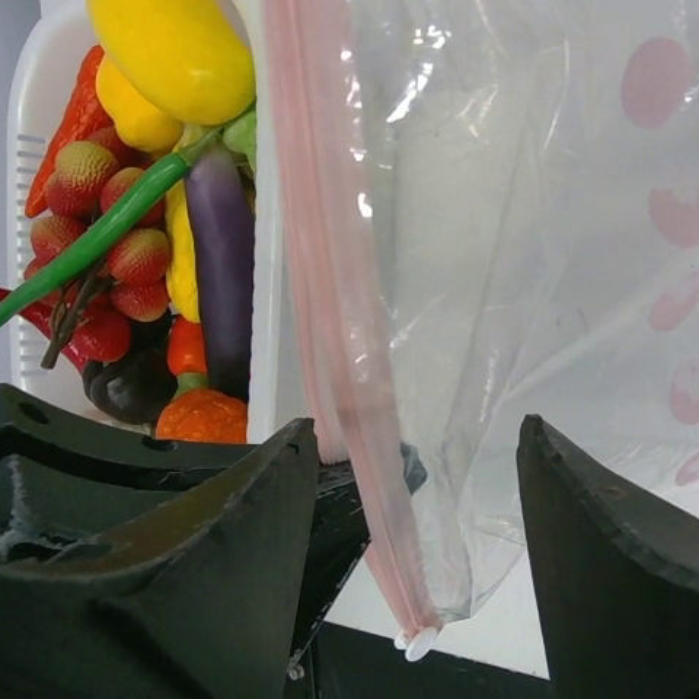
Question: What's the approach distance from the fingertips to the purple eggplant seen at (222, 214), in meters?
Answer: 0.219 m along the approach axis.

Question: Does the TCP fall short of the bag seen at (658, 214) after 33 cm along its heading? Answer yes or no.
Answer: No

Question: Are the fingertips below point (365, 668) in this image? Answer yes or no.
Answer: No.

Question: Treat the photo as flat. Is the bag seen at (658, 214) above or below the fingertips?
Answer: The bag seen at (658, 214) appears above the fingertips in the photo.

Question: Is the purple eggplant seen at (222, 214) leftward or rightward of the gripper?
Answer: The purple eggplant seen at (222, 214)? left.

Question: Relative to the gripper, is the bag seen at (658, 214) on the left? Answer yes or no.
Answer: No

